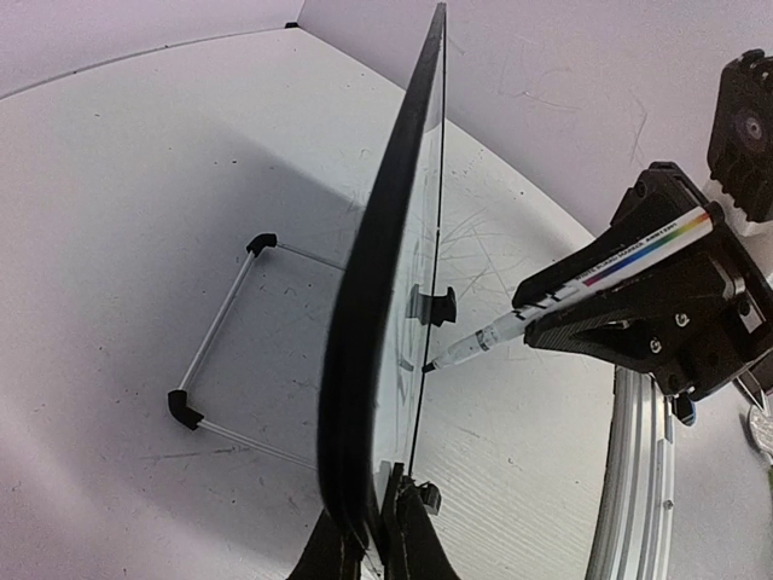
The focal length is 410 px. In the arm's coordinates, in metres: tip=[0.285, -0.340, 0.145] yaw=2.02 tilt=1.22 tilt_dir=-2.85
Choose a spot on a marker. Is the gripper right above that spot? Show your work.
Marker: at (691, 226)
Spot straight below the gripper: (269, 540)
Error right in the image ≈ 0.089 m
Error up in the image ≈ 0.068 m
Image right, in the arm's axes = (cos(yaw), sin(yaw)) = (cos(2.02), sin(2.02)) = (-0.434, 0.901)
Image up, in the arm's axes = (-sin(yaw), cos(yaw)) = (-0.901, -0.434)
Move = error right × image right + error up × image up = 0.089 × (-0.434, 0.901) + 0.068 × (-0.901, -0.434) = (-0.100, 0.051) m
Target = tip + move = (0.285, -0.340) + (-0.100, 0.051) = (0.185, -0.289) m
Length of the move = √((-0.100)² + 0.051²) = 0.112 m
Lined up (within 0.02 m)? 0.112 ≥ 0.02, so no
